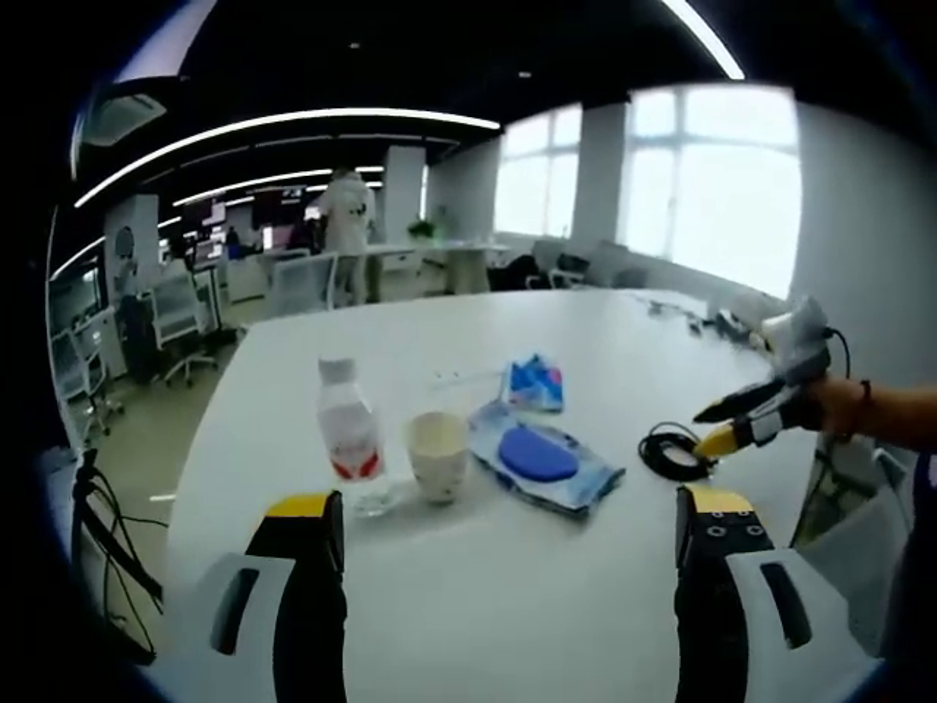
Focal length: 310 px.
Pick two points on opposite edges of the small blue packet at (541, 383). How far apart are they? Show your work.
Physical span ≈ 10.5 cm
Edge pixels: (505, 383), (561, 383)
Span in the image = 561 - 505 = 56 px
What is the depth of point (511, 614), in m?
0.20
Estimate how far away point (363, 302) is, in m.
2.62
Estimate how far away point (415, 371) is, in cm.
58.2
